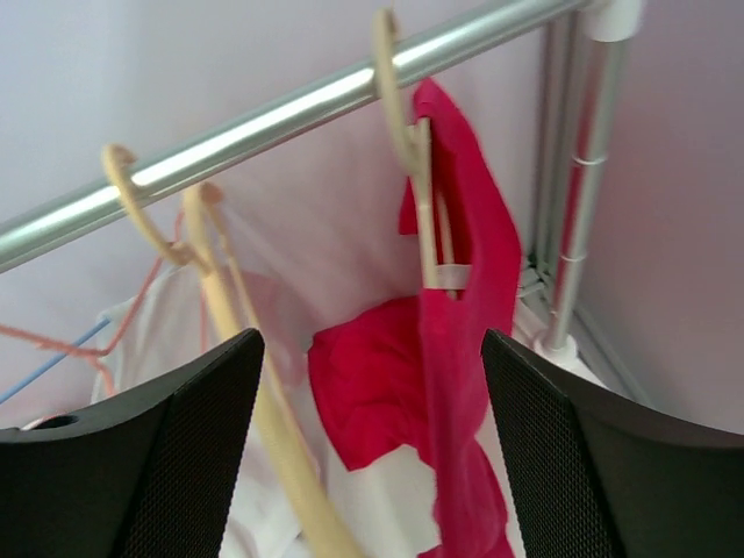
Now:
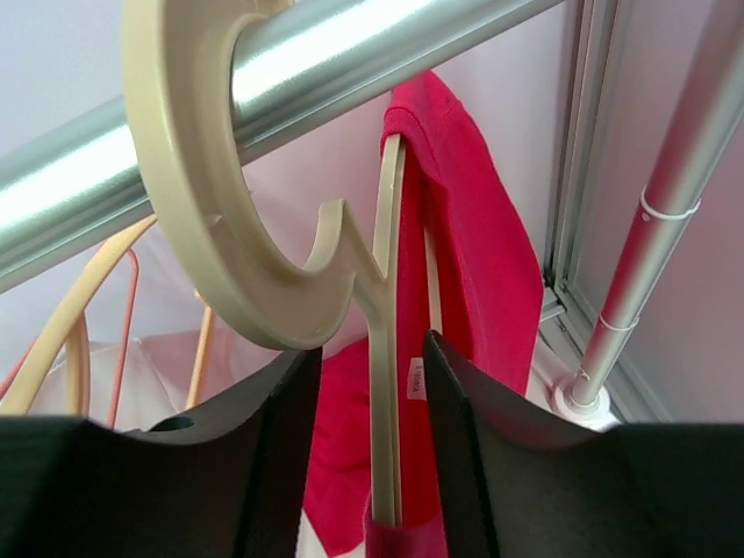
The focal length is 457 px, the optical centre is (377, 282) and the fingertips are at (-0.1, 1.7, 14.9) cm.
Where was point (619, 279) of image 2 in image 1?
[569, 220]
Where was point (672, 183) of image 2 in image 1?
[589, 137]
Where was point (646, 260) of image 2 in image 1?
[582, 199]
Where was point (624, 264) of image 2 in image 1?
[571, 206]
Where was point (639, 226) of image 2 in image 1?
[575, 174]
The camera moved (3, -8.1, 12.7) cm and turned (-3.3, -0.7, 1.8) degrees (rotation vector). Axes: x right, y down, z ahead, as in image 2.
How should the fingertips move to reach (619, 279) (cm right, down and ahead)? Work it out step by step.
Same point in image 1: (569, 220)
Lens distortion: small
Without the rotation = (569, 220) rotated by (3.3, 0.7, -1.8) degrees = (575, 186)
Disparity in y = 186 − 279 = -93 px
Pixels from centre = 186 − 282 = -96 px
Depth = (focal length × move down − pixels from centre × move ahead) ÷ disparity = (457 × (-8.1) − (-96) × 12.7) ÷ (-93) = (-3701.7 − (-1219.2)) ÷ (-93) = -2482.5 ÷ (-93) = 26.7 cm
Right of the camera ≈ 14.3 cm
Down from the camera ≈ -0.2 cm
From the fingertips = (right, down, depth) − fingertips = (14.3, -0.2, 26.7) − (-0.1, 1.7, 14.9) = (14.4, -1.9, 11.8) cm
Is that point where the fingertips would close? no
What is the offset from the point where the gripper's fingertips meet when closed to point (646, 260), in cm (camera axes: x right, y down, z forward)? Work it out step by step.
Same point in image 1: (582, 199)
Lens distortion: small
Without the rotation = (582, 199) rotated by (3.3, 0.7, -1.8) degrees = (588, 164)
Disparity in y = 164 − 260 = -96 px
Pixels from centre = 164 − 282 = -118 px
Depth = (focal length × move down − pixels from centre × move ahead) ÷ disparity = (457 × (-8.1) − (-118) × 12.7) ÷ (-96) = (-3701.7 − (-1498.6)) ÷ (-96) = -2203.1 ÷ (-96) = 22.9 cm
Right of the camera ≈ 13.7 cm
Down from the camera ≈ -1.1 cm
From the fingertips = (right, down, depth) − fingertips = (13.7, -1.1, 22.9) − (-0.1, 1.7, 14.9) = (13.8, -2.8, 8.0) cm
Is that point where the fingertips would close? no
